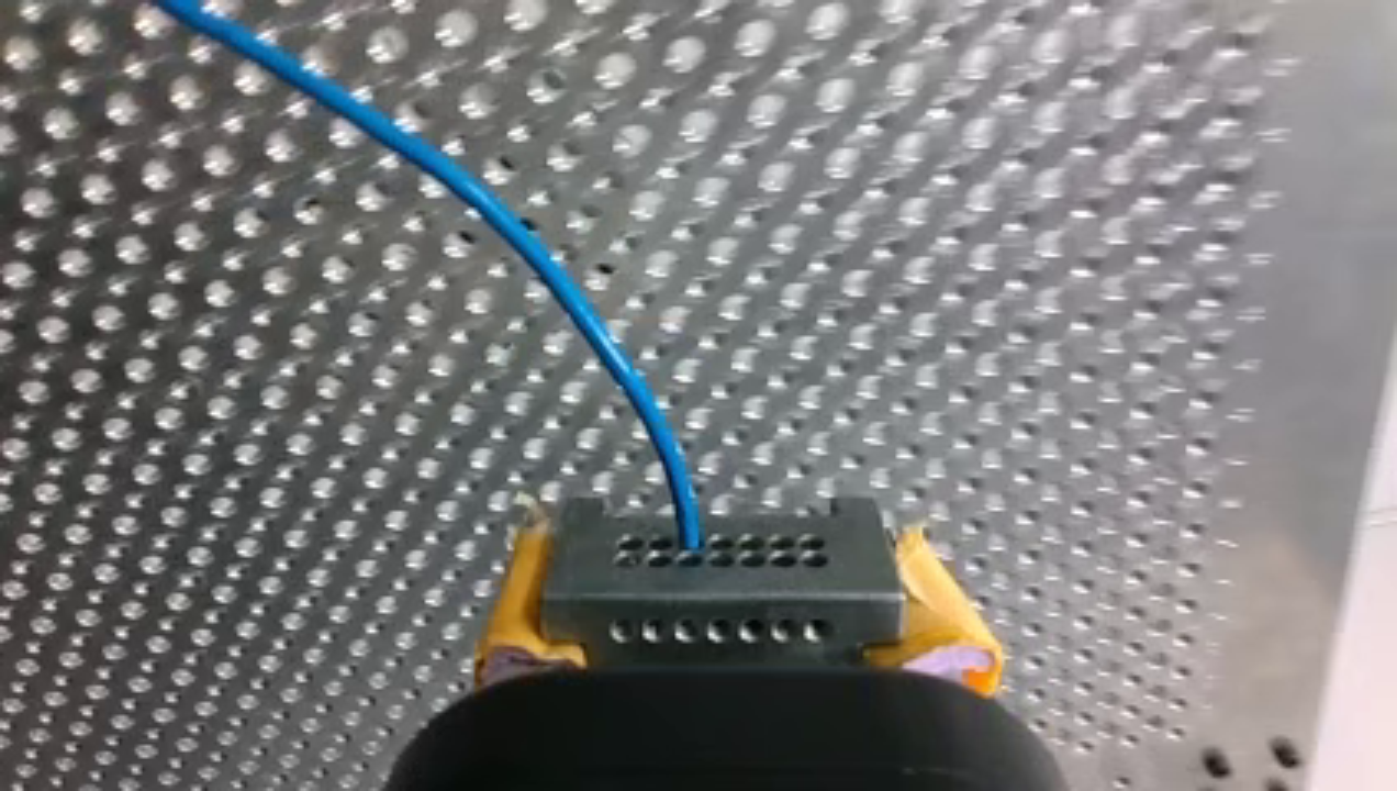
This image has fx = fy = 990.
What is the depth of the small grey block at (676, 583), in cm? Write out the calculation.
Real span ≈ 4.0 cm
Opposite edges: (541, 583), (901, 583)
Apparent span = 901 - 541 = 360 px
Depth = focal length · real span / apparent span = 990 · 4.0 / 360 = 11.0 cm
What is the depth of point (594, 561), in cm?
11.4
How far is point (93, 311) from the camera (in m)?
0.324
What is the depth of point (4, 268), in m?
0.315
